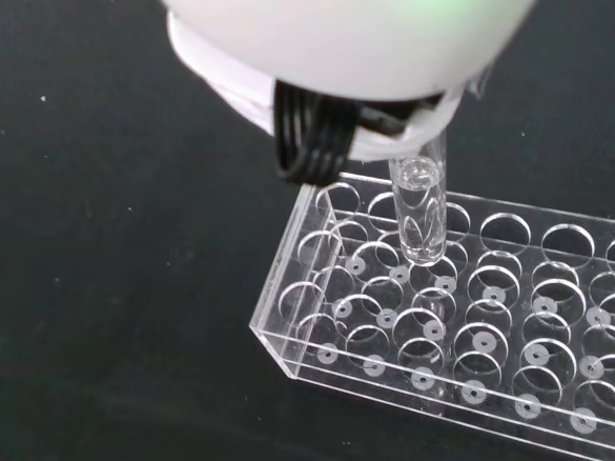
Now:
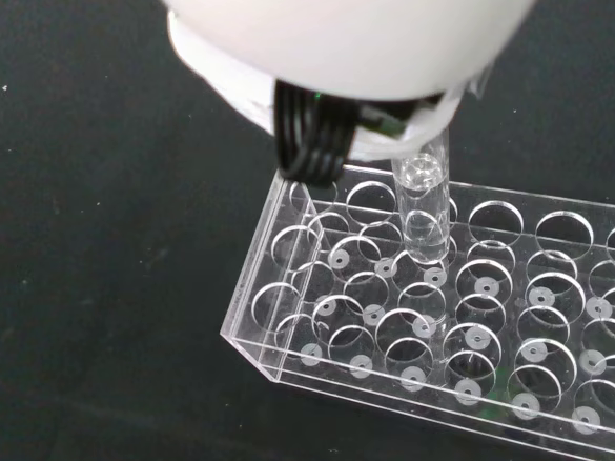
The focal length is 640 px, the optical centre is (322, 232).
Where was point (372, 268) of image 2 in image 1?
[387, 274]
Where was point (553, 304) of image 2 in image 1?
[555, 312]
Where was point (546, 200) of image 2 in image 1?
[551, 214]
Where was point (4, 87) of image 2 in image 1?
[43, 98]
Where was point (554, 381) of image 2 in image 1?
[555, 381]
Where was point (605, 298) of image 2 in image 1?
[604, 305]
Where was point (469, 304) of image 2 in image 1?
[478, 306]
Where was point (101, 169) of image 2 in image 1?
[132, 176]
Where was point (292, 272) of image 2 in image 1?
[315, 272]
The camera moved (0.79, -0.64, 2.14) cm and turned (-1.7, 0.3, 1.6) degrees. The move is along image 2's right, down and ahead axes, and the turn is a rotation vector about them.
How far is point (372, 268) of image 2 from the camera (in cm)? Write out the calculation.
Same point in image 1: (387, 274)
Lens distortion: small
With the camera's turn undone = (387, 274) rotated by (1.7, -0.3, -1.6) degrees = (384, 253)
Parallax in y = 253 − 268 = -15 px
Pixels from centre = 253 − 232 = 21 px
Depth = (focal length × move down − pixels from centre × move ahead) / parallax = (640 × (-0.64) − 21 × 2.14) / (-15) = (-409.6 − 44.94) / (-15) = -454.54 / (-15) = 30.3 cm
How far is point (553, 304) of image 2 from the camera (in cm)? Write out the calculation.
Same point in image 1: (555, 312)
Lens distortion: small
With the camera's turn undone = (555, 312) rotated by (1.7, -0.3, -1.6) degrees = (552, 286)
Parallax in y = 286 − 304 = -18 px
Pixels from centre = 286 − 232 = 54 px
Depth = (focal length × move down − pixels from centre × move ahead) / parallax = (640 × (-0.64) − 54 × 2.14) / (-18) = (-409.6 − 115.56) / (-18) = -525.16 / (-18) = 29.2 cm
